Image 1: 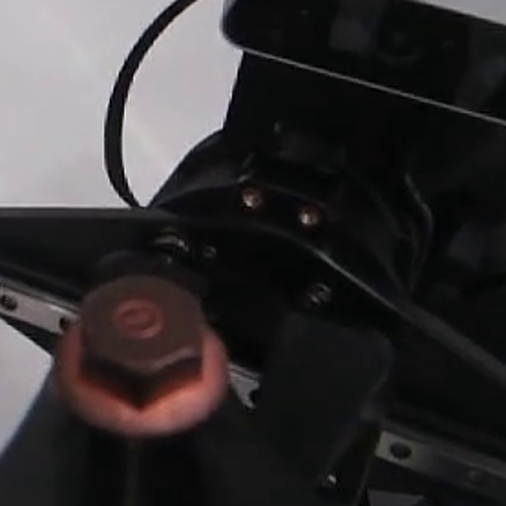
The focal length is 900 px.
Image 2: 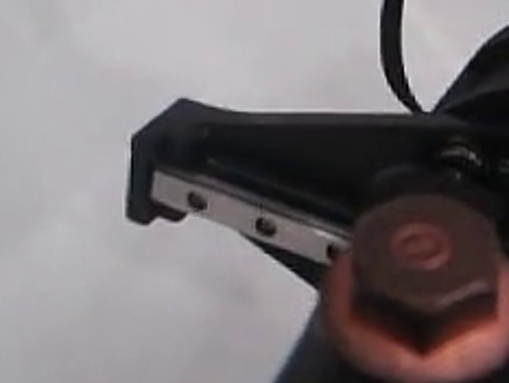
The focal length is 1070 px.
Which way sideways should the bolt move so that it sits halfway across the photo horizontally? left
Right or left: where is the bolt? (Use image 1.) left
